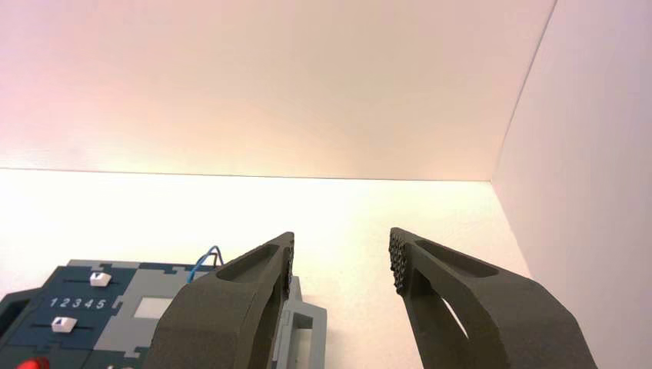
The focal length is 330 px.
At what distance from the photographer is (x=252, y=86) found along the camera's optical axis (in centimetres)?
54.5

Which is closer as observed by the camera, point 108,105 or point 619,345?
point 619,345

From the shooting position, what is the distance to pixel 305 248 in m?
0.536

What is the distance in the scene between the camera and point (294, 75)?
0.527 metres

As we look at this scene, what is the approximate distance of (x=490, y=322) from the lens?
0.071 metres

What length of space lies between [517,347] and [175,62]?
1.918 ft

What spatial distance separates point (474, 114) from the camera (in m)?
0.553

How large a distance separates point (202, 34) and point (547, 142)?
1.749ft

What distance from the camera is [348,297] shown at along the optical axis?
471 mm

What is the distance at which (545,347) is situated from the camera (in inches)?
2.77

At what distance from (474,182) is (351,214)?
0.256 m

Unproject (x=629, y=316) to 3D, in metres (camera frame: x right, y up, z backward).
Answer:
(0.321, -0.141, -0.342)

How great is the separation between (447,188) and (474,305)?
586mm

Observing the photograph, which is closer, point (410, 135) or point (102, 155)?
point (410, 135)

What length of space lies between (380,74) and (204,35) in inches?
10.93

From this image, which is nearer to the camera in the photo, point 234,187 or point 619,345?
point 619,345

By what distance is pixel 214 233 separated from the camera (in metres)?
0.566

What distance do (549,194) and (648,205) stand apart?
14.2 cm

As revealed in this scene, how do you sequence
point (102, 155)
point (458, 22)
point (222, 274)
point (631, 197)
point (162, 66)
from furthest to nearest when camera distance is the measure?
point (102, 155)
point (162, 66)
point (458, 22)
point (631, 197)
point (222, 274)

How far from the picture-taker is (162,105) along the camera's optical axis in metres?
0.581

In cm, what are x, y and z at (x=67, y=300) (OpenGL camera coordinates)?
(-30.7, -14.1, -38.7)

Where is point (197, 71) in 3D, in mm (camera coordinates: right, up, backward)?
(-206, 183, -533)

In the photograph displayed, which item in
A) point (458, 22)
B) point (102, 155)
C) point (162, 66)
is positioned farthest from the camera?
point (102, 155)
